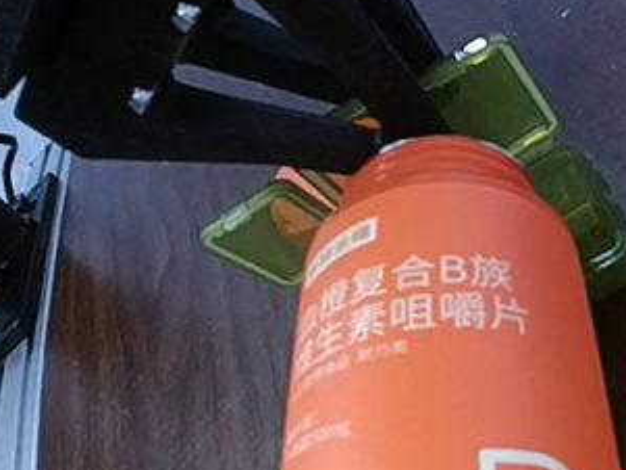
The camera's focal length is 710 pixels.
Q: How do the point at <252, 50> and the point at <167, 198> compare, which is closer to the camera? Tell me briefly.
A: the point at <252, 50>
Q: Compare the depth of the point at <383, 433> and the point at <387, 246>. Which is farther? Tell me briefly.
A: The point at <387, 246> is further away.
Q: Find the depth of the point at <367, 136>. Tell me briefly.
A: 15.1 cm or so.
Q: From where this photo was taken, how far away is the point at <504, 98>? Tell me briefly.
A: The camera is 14.7 cm from the point at <504, 98>.
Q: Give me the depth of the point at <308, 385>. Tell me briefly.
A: It's about 10.0 cm away.
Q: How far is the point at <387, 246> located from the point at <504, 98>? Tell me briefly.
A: 5.9 cm
